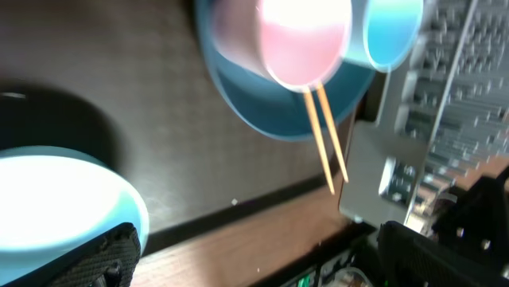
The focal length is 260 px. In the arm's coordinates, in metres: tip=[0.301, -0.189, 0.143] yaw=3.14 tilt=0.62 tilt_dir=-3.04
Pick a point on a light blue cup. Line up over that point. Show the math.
Light blue cup: pixel (67, 199)
Spot straight below the gripper: (148, 125)
Error right in the image: about -0.064 m
Error up in the image: about -0.041 m
Image right, in the arm's axes = (cos(yaw), sin(yaw)) = (cos(3.14), sin(3.14)) = (-1.000, 0.002)
Image up, in the arm's axes = (-sin(yaw), cos(yaw)) = (-0.002, -1.000)
Move = error right * image right + error up * image up = -0.064 * (-1.000, 0.002) + (-0.041) * (-0.002, -1.000) = (0.064, 0.041) m
New position = tip + move = (0.301, -0.189) + (0.064, 0.041) = (0.365, -0.148) m
Distance to move = sqrt(0.064^2 + 0.041^2) = 0.076 m
Lined up before moving (within 0.02 m)? 0.076 >= 0.02, so no
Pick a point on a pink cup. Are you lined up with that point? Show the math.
Pink cup: pixel (281, 37)
Spot straight below the gripper: (148, 125)
Error right in the image: about 0.105 m
Error up in the image: about 0.066 m
Image right, in the arm's axes = (cos(yaw), sin(yaw)) = (cos(3.14), sin(3.14)) = (-1.000, 0.002)
Image up, in the arm's axes = (-sin(yaw), cos(yaw)) = (-0.002, -1.000)
Move = error right * image right + error up * image up = 0.105 * (-1.000, 0.002) + 0.066 * (-0.002, -1.000) = (-0.105, -0.066) m
New position = tip + move = (0.301, -0.189) + (-0.105, -0.066) = (0.196, -0.255) m
Distance to move = sqrt((-0.105)^2 + (-0.066)^2) = 0.124 m
Lined up (within 0.02 m)? 0.124 >= 0.02, so no
